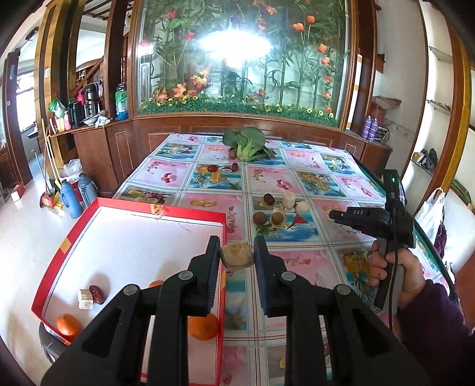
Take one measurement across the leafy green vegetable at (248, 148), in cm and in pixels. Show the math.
Physical size ~ 10.7 cm
Opposite edges: (245, 127), (250, 162)
Size in the image = sqrt((250 - 245)**2 + (162 - 127)**2) = 35 px
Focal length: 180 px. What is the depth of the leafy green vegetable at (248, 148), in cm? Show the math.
Depth = focal length * physical size / size in the image = 180 * 10.7 / 35 = 55.0 cm
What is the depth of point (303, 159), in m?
0.602
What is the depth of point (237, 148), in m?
0.544
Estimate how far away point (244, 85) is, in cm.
122.3
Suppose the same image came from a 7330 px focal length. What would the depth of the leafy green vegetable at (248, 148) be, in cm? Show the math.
Depth = focal length * physical size / size in the image = 7330 * 10.7 / 35 = 2240.9 cm
